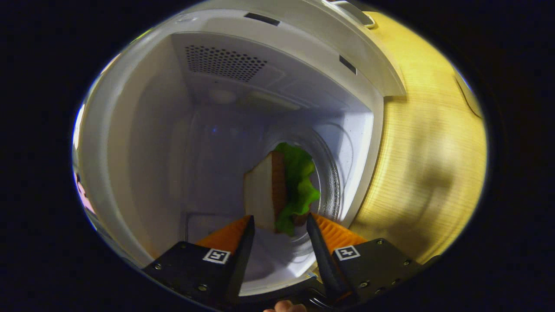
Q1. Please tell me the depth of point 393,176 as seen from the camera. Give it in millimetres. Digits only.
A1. 131

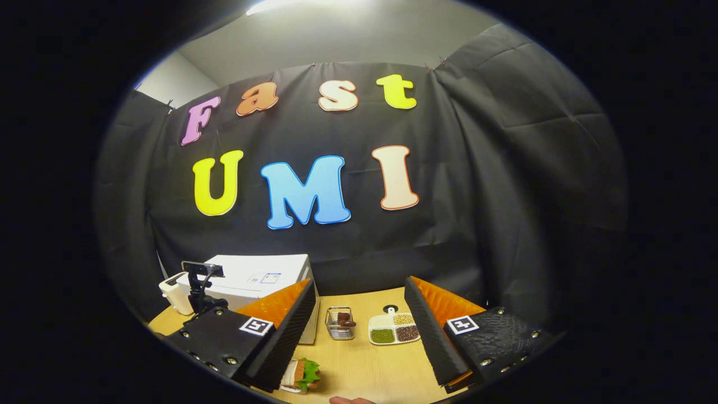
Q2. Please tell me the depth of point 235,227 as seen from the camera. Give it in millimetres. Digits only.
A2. 628

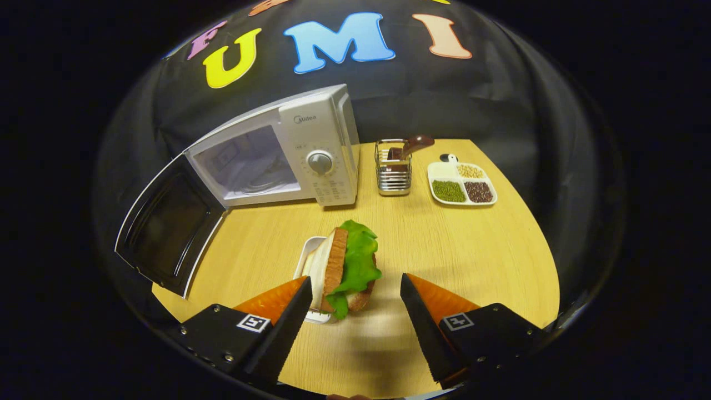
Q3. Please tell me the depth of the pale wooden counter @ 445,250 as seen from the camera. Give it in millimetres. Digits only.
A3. 269

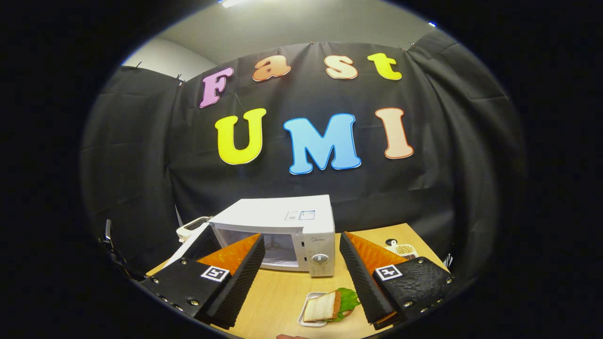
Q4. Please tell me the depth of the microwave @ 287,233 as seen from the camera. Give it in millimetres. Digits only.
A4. 376

